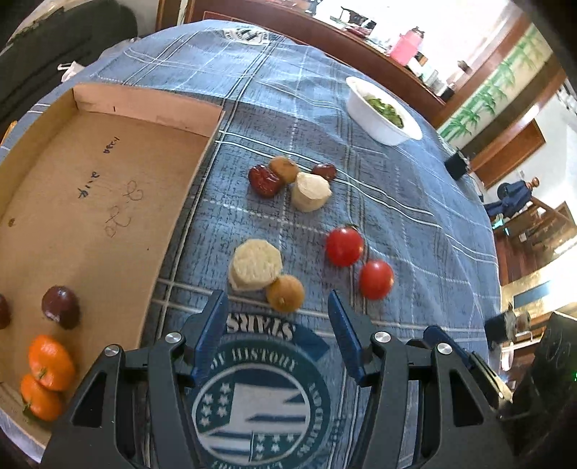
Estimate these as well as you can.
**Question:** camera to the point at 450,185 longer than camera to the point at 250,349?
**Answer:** Yes

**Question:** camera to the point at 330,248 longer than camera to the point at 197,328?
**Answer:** Yes

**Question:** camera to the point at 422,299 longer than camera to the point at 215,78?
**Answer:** No

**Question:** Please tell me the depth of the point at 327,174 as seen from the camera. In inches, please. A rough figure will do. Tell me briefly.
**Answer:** 8 inches, roughly.

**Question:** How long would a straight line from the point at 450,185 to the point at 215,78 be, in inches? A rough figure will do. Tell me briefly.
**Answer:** It's about 19 inches.

